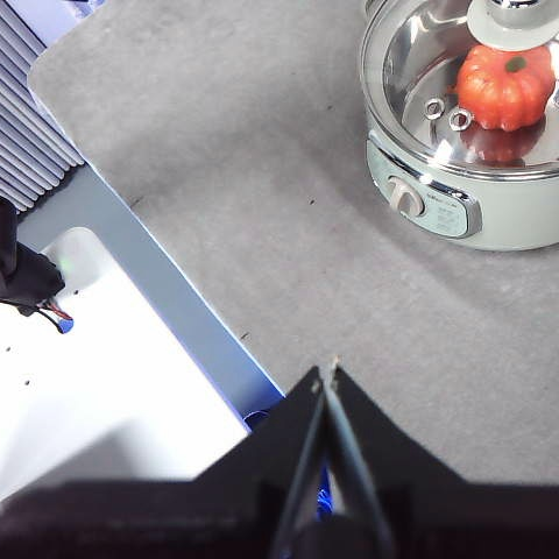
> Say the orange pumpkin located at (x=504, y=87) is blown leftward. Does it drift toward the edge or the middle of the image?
the middle
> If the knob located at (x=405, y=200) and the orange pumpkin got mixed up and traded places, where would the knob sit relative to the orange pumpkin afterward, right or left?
right
